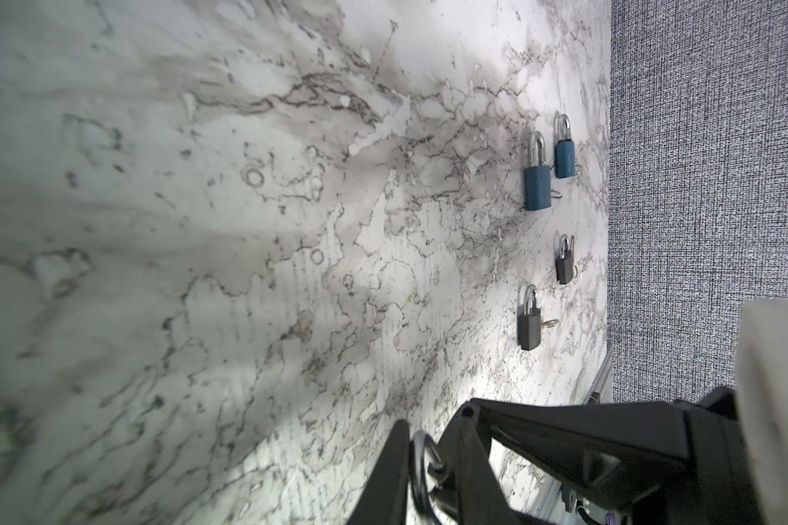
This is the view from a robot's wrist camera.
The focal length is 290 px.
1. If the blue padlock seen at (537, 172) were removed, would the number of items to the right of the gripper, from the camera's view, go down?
yes
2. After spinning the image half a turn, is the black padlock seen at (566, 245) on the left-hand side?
yes
